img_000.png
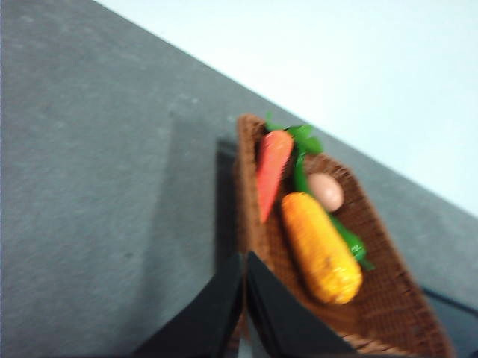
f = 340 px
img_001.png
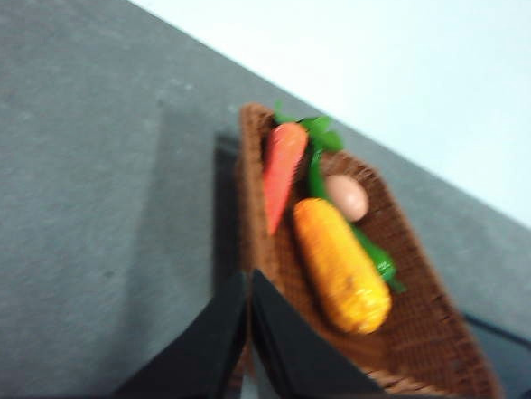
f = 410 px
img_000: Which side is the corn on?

right

